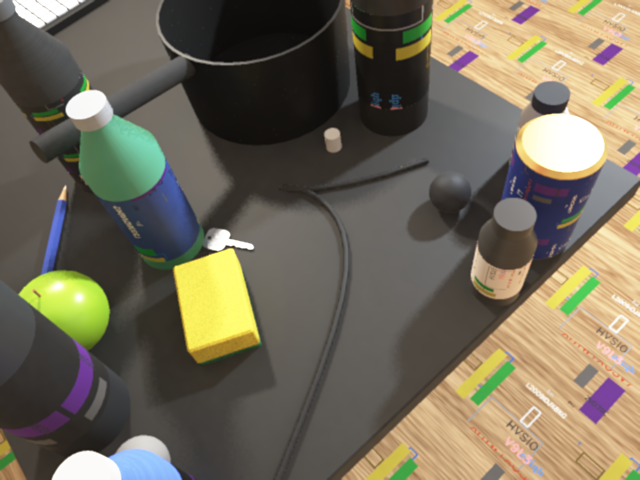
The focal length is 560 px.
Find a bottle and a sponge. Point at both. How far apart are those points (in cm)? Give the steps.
Bottle: at (135, 183), depth ≈ 44.9 cm
Sponge: at (215, 308), depth ≈ 48.2 cm
Gap across the image ≈ 11.9 cm
Depth gap = 48.2 − 44.9 = 3.3 cm
Total distance = √(gap across the image² + depth gap²) = √(11.9² + 3.3²) = 12.3 cm
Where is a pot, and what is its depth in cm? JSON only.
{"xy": [240, 89], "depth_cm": 55.8}
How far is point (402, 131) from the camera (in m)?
0.61
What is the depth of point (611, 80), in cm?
147.1
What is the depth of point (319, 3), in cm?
66.3
